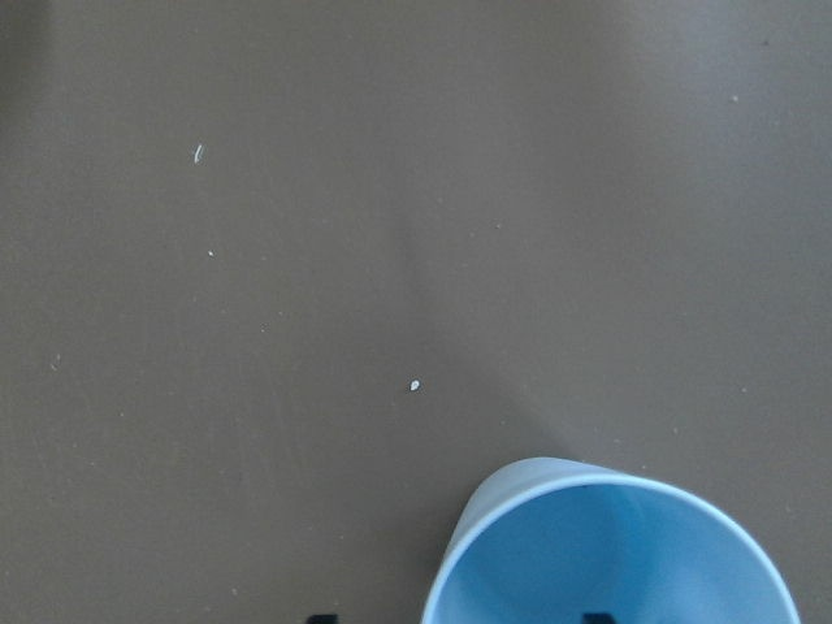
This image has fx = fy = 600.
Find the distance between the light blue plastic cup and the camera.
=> 0.20 m
